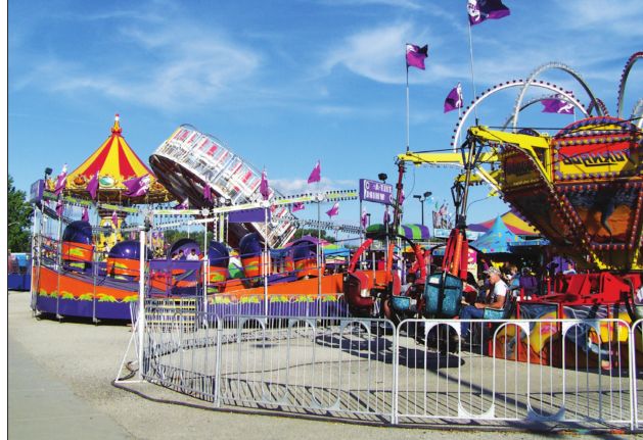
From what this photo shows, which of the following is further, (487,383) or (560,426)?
(487,383)

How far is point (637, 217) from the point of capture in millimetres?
13055

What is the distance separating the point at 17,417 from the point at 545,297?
870 centimetres

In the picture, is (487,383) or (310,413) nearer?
(310,413)

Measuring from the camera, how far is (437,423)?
270 inches

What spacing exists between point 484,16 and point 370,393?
1003cm

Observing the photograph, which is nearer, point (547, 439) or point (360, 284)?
point (547, 439)

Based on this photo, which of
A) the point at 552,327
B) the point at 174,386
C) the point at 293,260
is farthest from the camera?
the point at 293,260

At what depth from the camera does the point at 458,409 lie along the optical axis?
6887 millimetres

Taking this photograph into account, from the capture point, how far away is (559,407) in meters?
7.58

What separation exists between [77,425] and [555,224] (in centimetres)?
1059

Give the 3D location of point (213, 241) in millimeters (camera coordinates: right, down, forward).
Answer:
(-3638, 721, 22000)

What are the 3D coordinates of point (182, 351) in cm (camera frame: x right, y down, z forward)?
(-193, 183, 909)

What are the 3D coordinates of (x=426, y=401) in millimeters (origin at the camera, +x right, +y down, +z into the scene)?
(1262, 2181, 7855)

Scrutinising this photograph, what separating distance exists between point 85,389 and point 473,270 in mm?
19693

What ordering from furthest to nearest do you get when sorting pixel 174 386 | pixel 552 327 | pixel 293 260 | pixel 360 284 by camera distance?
1. pixel 293 260
2. pixel 360 284
3. pixel 552 327
4. pixel 174 386

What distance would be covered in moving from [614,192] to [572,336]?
3729mm

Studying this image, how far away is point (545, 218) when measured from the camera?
559 inches

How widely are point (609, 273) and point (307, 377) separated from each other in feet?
21.6

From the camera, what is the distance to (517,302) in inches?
459

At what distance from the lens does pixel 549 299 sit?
38.1 ft

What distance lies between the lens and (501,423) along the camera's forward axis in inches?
270

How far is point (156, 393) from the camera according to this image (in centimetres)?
848
